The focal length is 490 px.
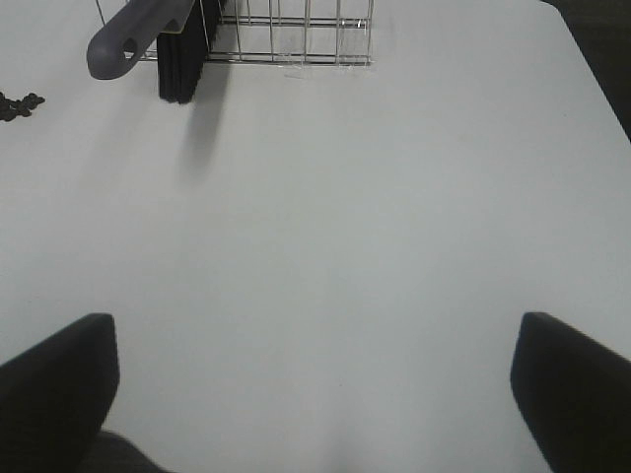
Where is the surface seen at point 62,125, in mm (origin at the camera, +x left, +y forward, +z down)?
(252, 496, -94)

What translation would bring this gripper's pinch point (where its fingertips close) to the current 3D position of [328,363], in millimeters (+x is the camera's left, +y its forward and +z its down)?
(-9, 233, 71)

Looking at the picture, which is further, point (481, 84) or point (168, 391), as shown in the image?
point (481, 84)

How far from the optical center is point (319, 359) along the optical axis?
1.163 feet

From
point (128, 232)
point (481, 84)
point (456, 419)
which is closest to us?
point (456, 419)

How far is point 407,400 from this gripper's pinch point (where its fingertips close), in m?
0.245

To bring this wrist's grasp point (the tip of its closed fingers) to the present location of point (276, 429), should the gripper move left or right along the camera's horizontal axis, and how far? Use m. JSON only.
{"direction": "left", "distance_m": 0.026}

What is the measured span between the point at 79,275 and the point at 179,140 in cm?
16.4

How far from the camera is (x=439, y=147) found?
492 mm

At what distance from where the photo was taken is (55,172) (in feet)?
1.500

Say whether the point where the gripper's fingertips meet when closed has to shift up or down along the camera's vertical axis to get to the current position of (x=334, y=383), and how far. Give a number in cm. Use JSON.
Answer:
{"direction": "down", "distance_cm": 8.3}

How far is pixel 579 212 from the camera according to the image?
17.53 inches

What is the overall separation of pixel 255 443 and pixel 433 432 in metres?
0.116

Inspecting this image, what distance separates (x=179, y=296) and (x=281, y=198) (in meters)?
0.125

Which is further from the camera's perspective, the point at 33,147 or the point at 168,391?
the point at 33,147

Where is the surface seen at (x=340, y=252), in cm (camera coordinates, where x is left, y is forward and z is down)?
(-2.1, 41.2, 2.8)

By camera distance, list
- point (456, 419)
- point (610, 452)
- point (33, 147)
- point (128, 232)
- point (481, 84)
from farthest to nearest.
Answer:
1. point (481, 84)
2. point (33, 147)
3. point (128, 232)
4. point (456, 419)
5. point (610, 452)

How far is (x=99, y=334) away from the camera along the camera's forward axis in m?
0.109

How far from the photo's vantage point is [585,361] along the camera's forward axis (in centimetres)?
9.4

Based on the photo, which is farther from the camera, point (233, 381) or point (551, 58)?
point (551, 58)

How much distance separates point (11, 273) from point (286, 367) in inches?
9.09

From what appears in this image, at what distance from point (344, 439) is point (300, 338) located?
76 mm

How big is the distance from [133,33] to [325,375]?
0.937 ft

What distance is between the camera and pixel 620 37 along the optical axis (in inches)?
76.27

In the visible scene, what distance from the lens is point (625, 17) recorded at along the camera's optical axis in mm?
2036

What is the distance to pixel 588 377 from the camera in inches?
3.67

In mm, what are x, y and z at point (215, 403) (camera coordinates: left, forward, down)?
(67, 334, 124)
